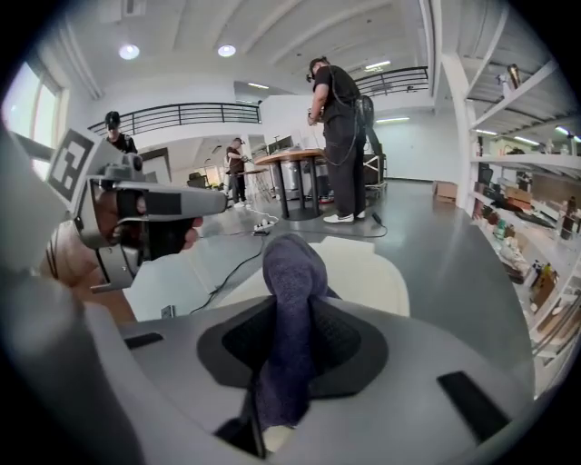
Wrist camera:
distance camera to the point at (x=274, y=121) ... 4.1 meters
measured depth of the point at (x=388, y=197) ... 2.1 meters
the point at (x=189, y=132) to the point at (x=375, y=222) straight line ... 5.7 meters
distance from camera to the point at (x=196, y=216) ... 0.1 meters
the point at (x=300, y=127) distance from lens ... 3.5 meters
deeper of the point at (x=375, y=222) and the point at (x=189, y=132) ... The point at (x=189, y=132)
